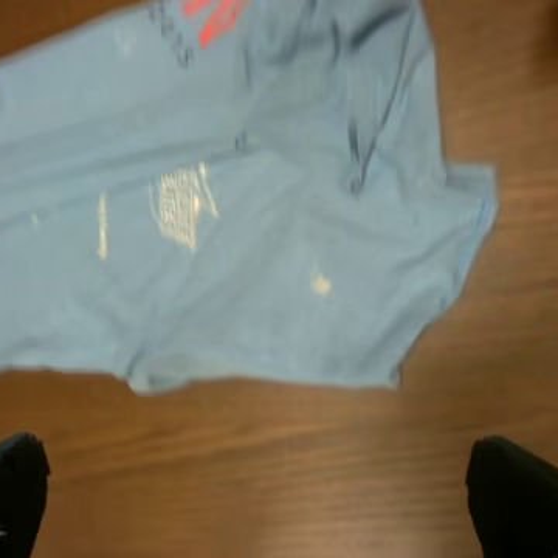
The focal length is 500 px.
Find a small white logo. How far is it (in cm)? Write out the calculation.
Position in the image: (183, 199)
Opposite edges: (175, 170), (193, 251)
Size in pixels = sqrt((193 - 175)^2 + (251 - 170)^2) = 83 px
Physical size ≈ 7.1 cm
Distance = focal length * physical size / size in pixels = 500 * 7.1 / 83 = 42.8 cm
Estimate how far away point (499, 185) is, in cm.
35.2
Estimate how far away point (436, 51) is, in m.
0.369
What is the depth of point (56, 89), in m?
0.469
